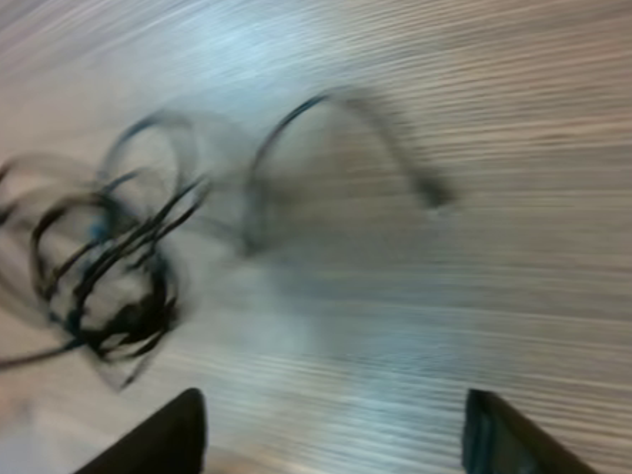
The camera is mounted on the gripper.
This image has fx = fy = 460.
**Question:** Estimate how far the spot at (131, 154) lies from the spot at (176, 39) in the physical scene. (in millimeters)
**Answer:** 94

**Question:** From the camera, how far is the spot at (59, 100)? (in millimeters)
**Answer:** 371

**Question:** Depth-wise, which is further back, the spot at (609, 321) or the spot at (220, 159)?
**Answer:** spot at (220, 159)

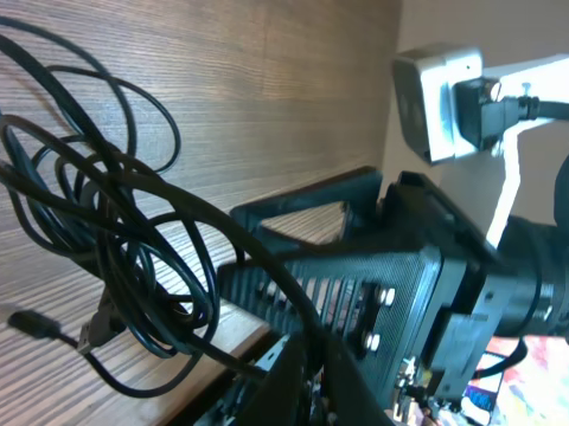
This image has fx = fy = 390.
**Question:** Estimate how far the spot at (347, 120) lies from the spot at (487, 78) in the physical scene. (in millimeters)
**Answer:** 554

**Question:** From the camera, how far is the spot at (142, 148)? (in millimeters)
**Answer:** 335

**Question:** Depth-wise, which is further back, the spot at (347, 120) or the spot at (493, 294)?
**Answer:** spot at (347, 120)

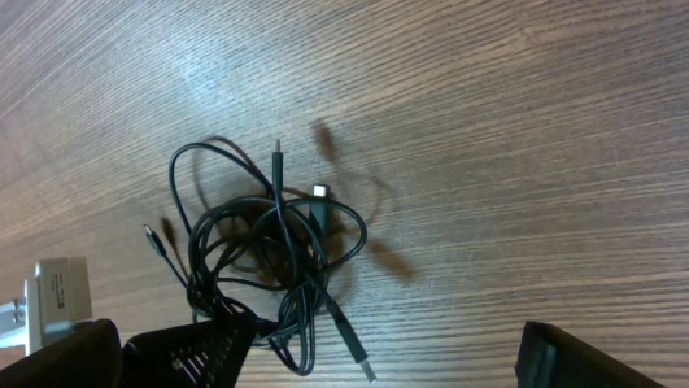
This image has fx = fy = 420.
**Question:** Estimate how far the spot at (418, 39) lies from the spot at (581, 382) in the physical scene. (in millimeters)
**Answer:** 169

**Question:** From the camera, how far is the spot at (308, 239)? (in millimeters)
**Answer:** 273

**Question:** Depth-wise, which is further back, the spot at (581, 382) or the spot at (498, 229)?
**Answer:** spot at (498, 229)

